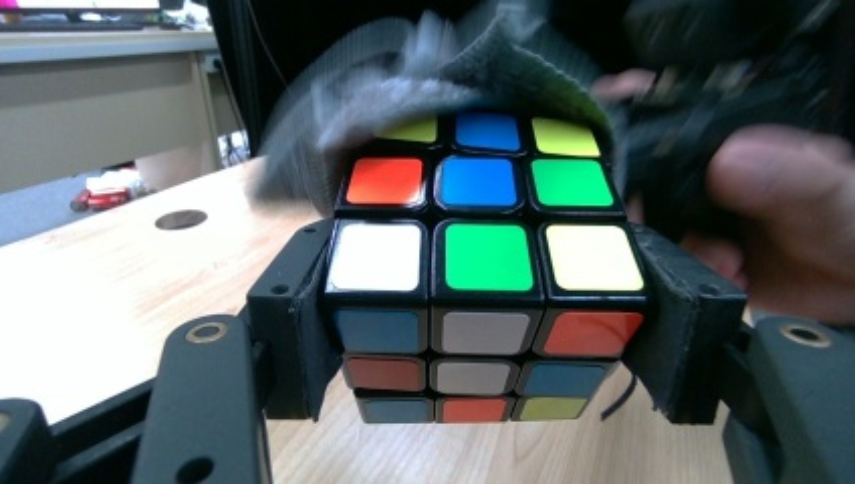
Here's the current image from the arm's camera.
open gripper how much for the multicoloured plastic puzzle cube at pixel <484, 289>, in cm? approximately 5.9 cm
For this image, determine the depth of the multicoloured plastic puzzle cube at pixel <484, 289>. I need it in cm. approximately 7.9 cm
